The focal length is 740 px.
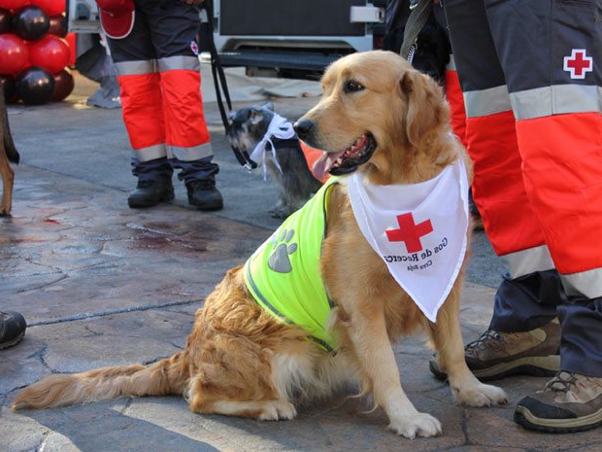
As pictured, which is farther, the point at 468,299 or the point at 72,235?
the point at 72,235

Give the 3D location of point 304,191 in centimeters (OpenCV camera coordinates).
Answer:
(3, -29, 642)

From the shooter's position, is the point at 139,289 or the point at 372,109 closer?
the point at 372,109

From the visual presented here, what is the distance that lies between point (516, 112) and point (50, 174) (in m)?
6.55

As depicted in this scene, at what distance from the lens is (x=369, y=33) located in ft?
28.2

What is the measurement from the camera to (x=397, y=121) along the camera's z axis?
8.86 feet

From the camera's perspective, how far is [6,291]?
4.35 m

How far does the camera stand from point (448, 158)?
268 cm

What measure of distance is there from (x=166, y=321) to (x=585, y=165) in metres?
2.24

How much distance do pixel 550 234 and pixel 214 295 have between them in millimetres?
1321

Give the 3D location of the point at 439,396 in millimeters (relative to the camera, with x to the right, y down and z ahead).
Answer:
(547, 671, 2922)

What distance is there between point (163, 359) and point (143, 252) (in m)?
2.19

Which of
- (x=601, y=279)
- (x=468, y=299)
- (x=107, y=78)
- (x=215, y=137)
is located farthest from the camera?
(x=107, y=78)

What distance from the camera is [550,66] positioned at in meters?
2.39

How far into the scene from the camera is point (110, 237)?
220 inches

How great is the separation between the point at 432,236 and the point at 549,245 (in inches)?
15.6

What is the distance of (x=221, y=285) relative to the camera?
120 inches

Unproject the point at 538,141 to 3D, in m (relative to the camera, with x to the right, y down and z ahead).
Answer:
(0.78, -0.28, 2.41)

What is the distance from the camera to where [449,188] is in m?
2.63

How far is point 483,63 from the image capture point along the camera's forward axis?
289 centimetres

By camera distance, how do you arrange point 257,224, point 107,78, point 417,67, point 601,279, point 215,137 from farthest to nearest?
point 107,78 > point 215,137 > point 257,224 > point 417,67 > point 601,279

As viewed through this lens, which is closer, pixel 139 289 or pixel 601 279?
pixel 601 279

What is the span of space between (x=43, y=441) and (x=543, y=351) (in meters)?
1.95
